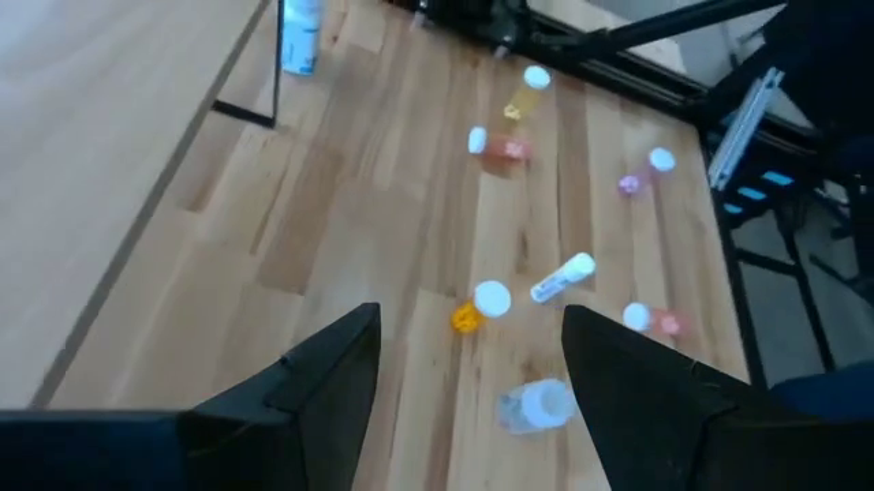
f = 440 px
Compared with the white bottle @ column 538, row 407, does the pinkish bottle @ column 660, row 164 need the focus ring turned more toward infinity? Answer: yes
If a robot asked for the item further right, in the camera's view, chose wrongly, which did it take, the white cap @ column 493, row 300 or the pinkish bottle @ column 660, row 164? Answer: the white cap
Rotate the picture 90 degrees anticlockwise: which edge, bottom or top, is the white-capped bottle @ column 578, row 268 now closer to? Answer: top
If the white-capped bottle @ column 578, row 268 were dragged vertically to the bottom of the photo, would the bottom-left quarter contain it? Answer: no
